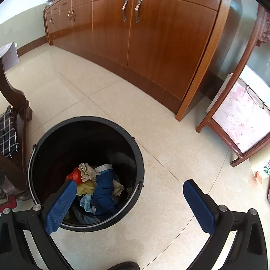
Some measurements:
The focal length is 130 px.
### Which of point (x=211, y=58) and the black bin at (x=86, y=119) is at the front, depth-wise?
The black bin at (x=86, y=119)

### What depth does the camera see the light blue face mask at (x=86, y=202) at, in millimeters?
Around 324 mm

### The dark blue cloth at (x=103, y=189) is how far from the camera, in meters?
Around 0.316 m

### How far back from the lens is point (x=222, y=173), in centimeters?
Around 49.8 cm

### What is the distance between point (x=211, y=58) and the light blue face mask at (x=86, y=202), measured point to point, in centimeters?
Around 64.0 cm

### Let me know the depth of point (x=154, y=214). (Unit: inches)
Around 15.1 in

